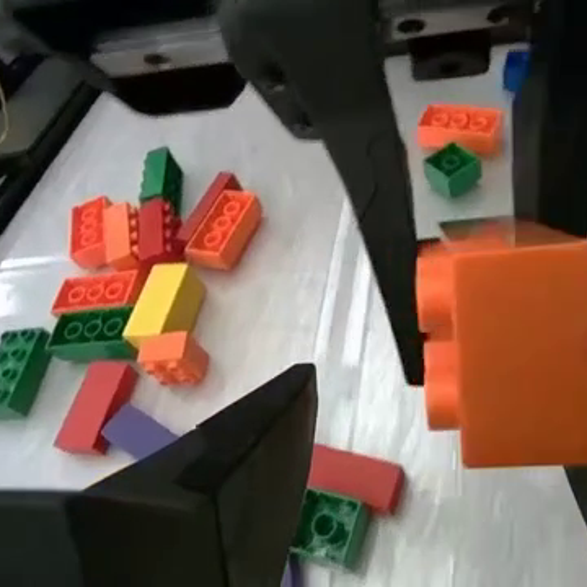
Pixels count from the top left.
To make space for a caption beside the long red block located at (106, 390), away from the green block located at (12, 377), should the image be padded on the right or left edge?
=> right
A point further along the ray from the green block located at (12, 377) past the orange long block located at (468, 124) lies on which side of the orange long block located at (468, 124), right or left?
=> right
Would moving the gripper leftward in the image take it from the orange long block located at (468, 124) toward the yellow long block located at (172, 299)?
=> yes
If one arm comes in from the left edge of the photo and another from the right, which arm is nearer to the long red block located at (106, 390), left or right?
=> left
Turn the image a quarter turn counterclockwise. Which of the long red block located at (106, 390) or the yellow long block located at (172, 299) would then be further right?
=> the long red block
